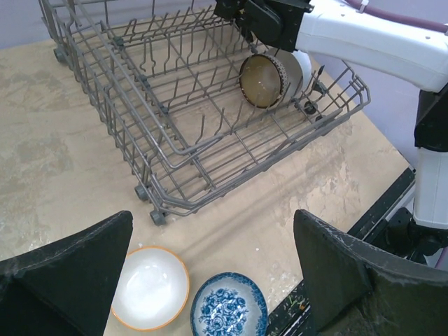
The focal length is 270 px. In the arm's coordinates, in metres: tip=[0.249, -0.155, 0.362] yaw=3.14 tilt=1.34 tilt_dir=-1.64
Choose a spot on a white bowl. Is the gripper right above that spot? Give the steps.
White bowl: pixel (152, 287)
Spot straight below the gripper: (161, 283)
Gap right in the image ≈ -0.012 m
Gap up in the image ≈ -0.007 m
Image right, in the arm's axes = (cos(yaw), sin(yaw)) = (cos(3.14), sin(3.14)) = (-1.000, 0.002)
Image up, in the arm's axes = (-sin(yaw), cos(yaw)) = (-0.002, -1.000)
Move = gap right · image right + gap up · image up = -0.012 · (-1.000, 0.002) + (-0.007) · (-0.002, -1.000) = (0.012, 0.007) m
Goal = tip + move = (0.249, -0.155) + (0.012, 0.007) = (0.261, -0.148) m
Distance to move = √(0.012² + 0.007²) = 0.014 m
Lined up (within 0.02 m)? 0.014 < 0.02, so yes
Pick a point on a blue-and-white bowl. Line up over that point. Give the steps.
Blue-and-white bowl: pixel (229, 307)
Spot straight below the gripper: (161, 283)
Gap right in the image ≈ 0.114 m
Gap up in the image ≈ -0.035 m
Image right, in the arm's axes = (cos(yaw), sin(yaw)) = (cos(3.14), sin(3.14)) = (-1.000, 0.002)
Image up, in the arm's axes = (-sin(yaw), cos(yaw)) = (-0.002, -1.000)
Move = gap right · image right + gap up · image up = 0.114 · (-1.000, 0.002) + (-0.035) · (-0.002, -1.000) = (-0.114, 0.035) m
Goal = tip + move = (0.249, -0.155) + (-0.114, 0.035) = (0.135, -0.120) m
Distance to move = √((-0.114)² + 0.035²) = 0.119 m
Lined up before moving (within 0.02 m)? 0.119 ≥ 0.02, so no
